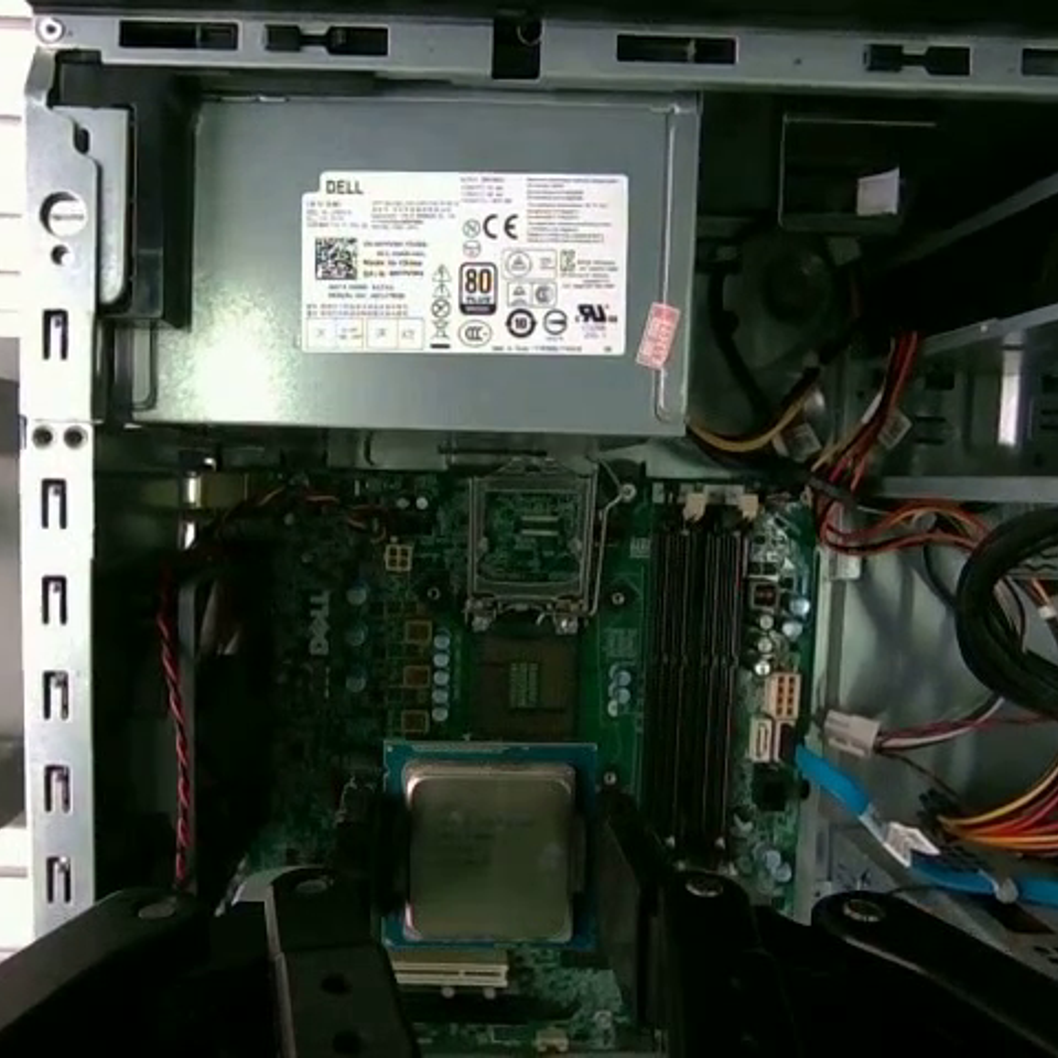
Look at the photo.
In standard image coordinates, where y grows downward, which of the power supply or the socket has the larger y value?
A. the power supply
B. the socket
B
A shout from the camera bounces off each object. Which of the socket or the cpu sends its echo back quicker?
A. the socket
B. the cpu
B
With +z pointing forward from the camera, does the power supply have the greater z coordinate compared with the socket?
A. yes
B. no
B
